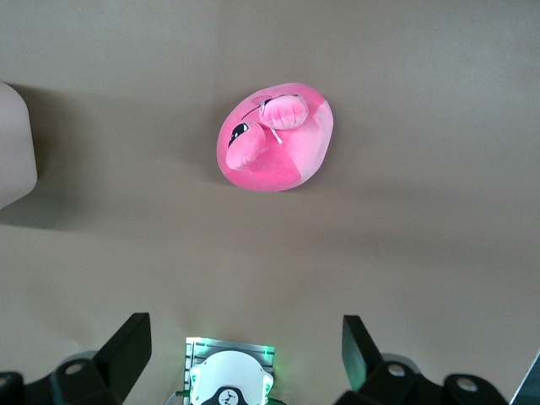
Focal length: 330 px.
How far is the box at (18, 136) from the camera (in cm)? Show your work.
Actual size ~ 17.1 cm
Edge pixels: (18, 94), (18, 198)
Size in pixels = 198 - 94 = 104 px
Depth = focal length * actual size / size in pixels = 330 * 17.1 / 104 = 54.3 cm
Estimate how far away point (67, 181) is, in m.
0.594
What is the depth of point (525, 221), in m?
0.606
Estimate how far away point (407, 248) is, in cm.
62.8
